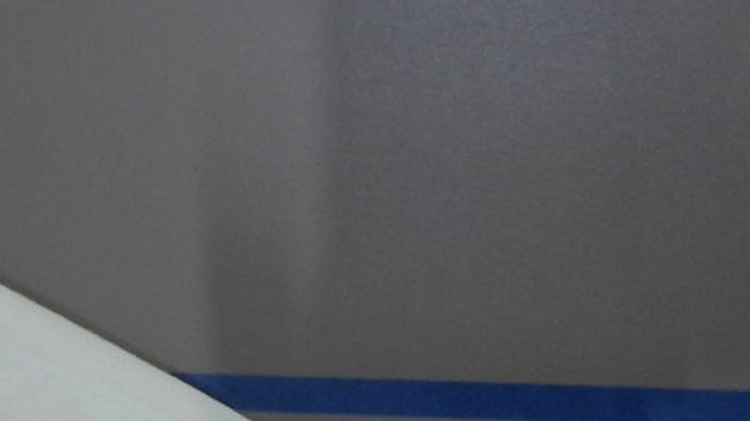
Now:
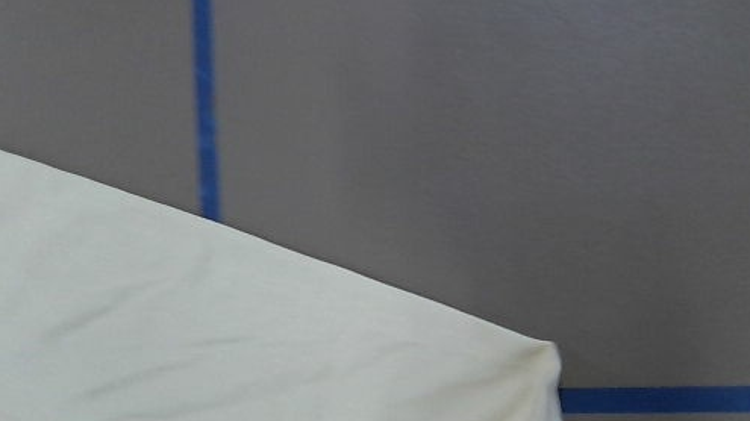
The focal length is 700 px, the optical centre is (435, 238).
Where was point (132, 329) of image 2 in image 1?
out of view
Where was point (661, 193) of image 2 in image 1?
[194, 99]
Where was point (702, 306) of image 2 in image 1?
[231, 262]
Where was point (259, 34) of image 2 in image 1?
out of view
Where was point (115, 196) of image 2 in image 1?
out of view
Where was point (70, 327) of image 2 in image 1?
out of view
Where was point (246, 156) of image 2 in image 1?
out of view
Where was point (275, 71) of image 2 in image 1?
out of view
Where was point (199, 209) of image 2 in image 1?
out of view
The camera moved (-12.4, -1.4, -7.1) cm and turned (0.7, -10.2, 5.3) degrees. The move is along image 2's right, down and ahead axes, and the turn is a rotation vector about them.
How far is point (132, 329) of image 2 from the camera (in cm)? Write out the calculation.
Same point in image 1: out of view, so can't triangulate
Depth ≈ 33.2 cm
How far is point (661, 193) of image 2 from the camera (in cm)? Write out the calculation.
Same point in image 1: (194, 99)
Lens distortion: small
Corrected for the turn = (194, 99) rotated by (-0.7, 10.2, -5.3) degrees = (316, 130)
Shift in x = 316 − 661 = -345 px
Pixels from centre = 316 − 435 = -119 px
Depth = (focal length × move right − pixels from centre × move ahead) ÷ shift = (700 × (-12.4) − (-119) × (-7.1)) ÷ (-345) = (-8680 − 844.9) ÷ (-345) = -9524.9 ÷ (-345) = 27.6 cm
